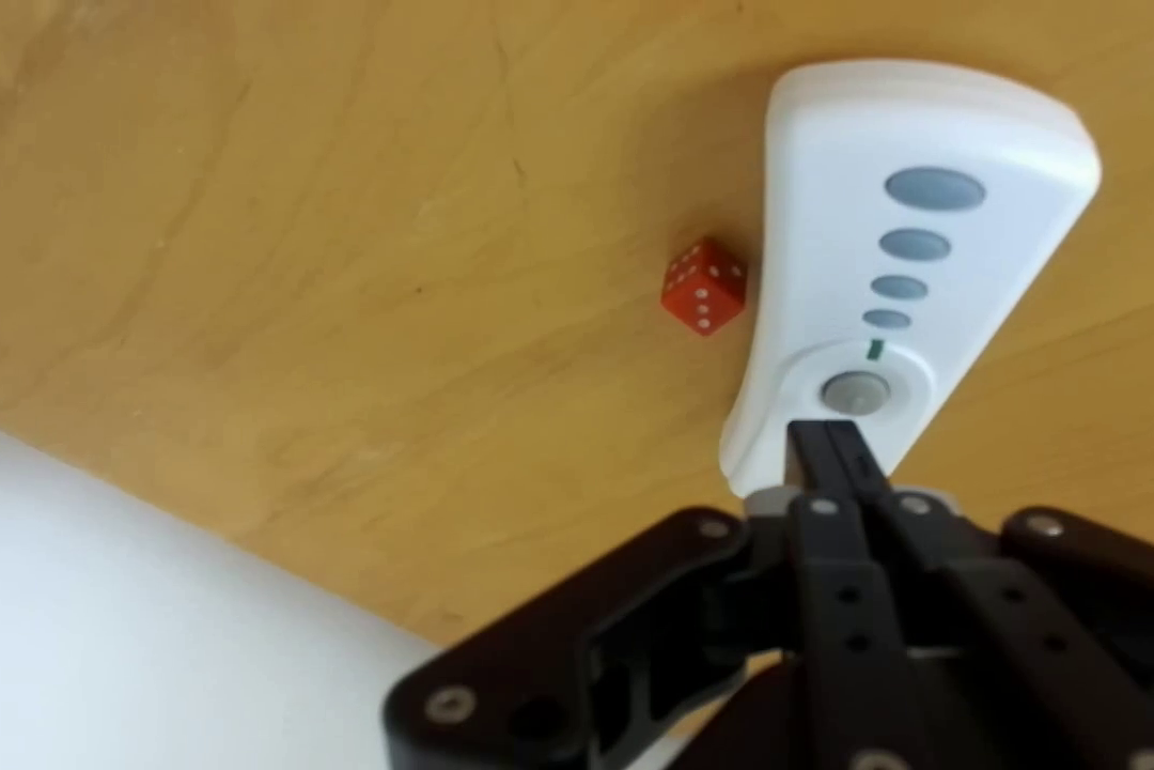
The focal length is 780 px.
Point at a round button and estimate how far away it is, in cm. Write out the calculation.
Pixel: (857, 393)
Edges: (821, 393), (890, 393)
Span in the image = 890 − 821 = 69 px
Physical span ≈ 1.5 cm
Distance = focal length × physical span ÷ span in the image = 780 × 1.5 ÷ 69 = 17.0 cm
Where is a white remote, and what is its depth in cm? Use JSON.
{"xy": [839, 256], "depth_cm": 15.2}
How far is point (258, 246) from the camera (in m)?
0.210
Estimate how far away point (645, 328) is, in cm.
21.7
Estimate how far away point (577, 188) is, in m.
0.184
